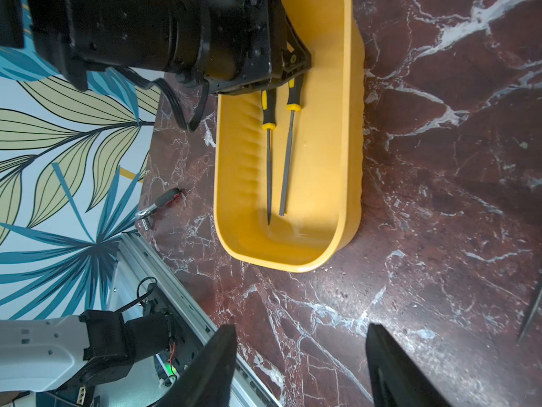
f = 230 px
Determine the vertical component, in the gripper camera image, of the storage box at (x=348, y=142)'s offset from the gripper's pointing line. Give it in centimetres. up by 4.8cm
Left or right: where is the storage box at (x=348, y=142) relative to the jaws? right
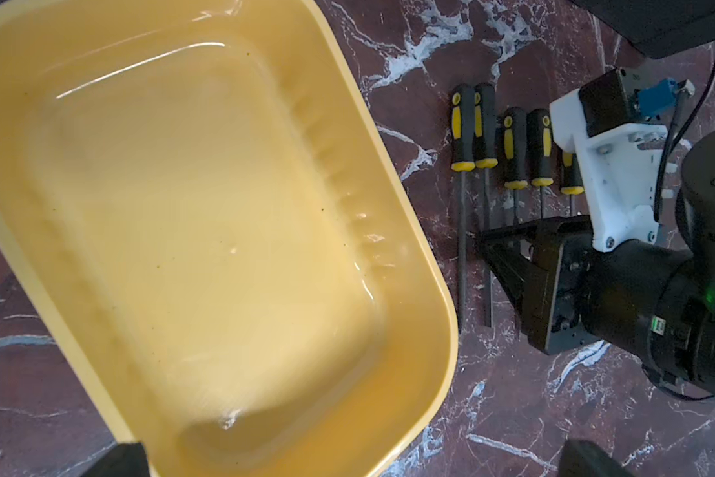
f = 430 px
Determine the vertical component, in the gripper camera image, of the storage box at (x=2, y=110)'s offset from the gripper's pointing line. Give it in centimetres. up by 3.9cm
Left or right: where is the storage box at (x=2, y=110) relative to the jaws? left
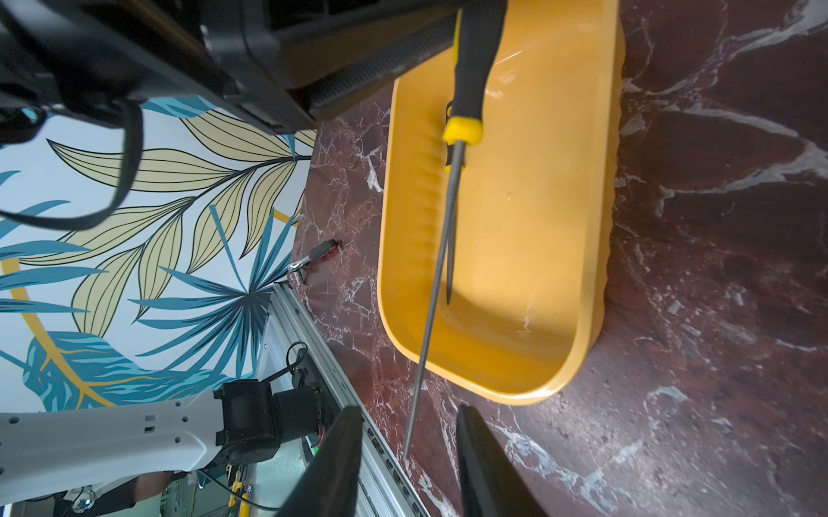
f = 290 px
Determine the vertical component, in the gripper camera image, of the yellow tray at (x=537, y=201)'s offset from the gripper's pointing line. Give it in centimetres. up by 2.5cm
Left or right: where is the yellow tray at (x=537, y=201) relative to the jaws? right
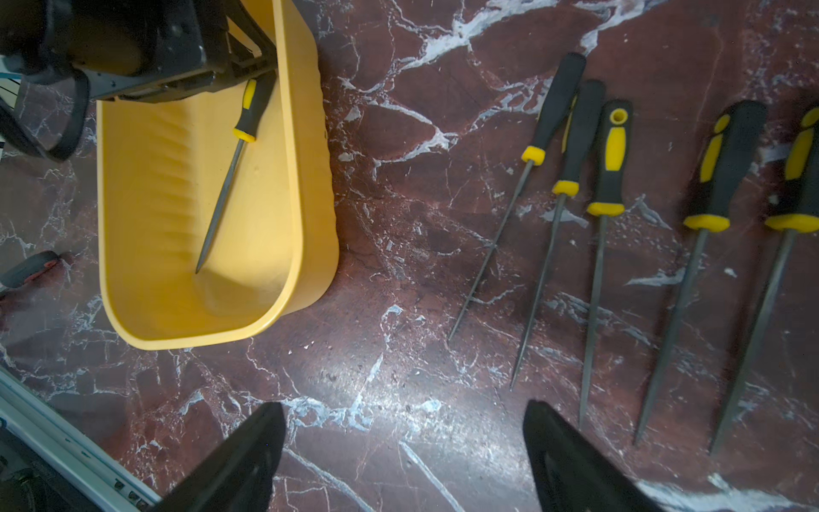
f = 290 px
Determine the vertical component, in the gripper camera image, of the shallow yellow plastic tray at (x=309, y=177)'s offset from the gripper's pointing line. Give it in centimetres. up by 4.8cm
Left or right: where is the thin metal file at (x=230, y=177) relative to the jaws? left
